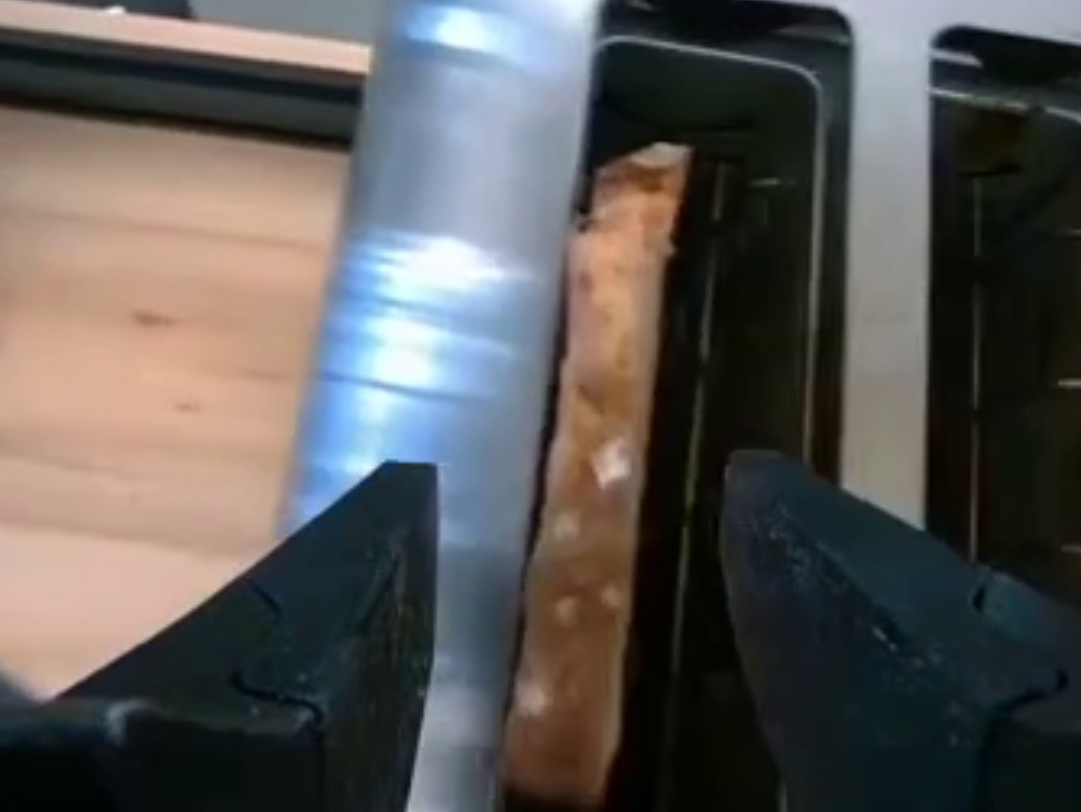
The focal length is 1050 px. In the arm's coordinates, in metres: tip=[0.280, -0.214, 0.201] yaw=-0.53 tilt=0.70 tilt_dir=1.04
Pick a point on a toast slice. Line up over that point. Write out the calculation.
Toast slice: pixel (603, 490)
Where the gripper would land: (579, 509)
Gap right in the picture ≈ 0.003 m
Gap up in the picture ≈ 0.002 m
Picture right, in the arm's axes = (cos(yaw), sin(yaw)) = (cos(-0.53), sin(-0.53)) = (0.863, -0.506)
Picture up, in the arm's axes = (-sin(yaw), cos(yaw)) = (0.506, 0.863)
Move = gap right · picture right + gap up · picture up = 0.003 · (0.863, -0.506) + 0.002 · (0.506, 0.863) = (0.004, 0.000) m
Goal = tip + move = (0.280, -0.214) + (0.004, 0.000) = (0.284, -0.214) m
Length of the move = √(0.004² + 0.000²) = 0.004 m
Already lined up (within 0.02 m)? 0.004 < 0.02, so yes
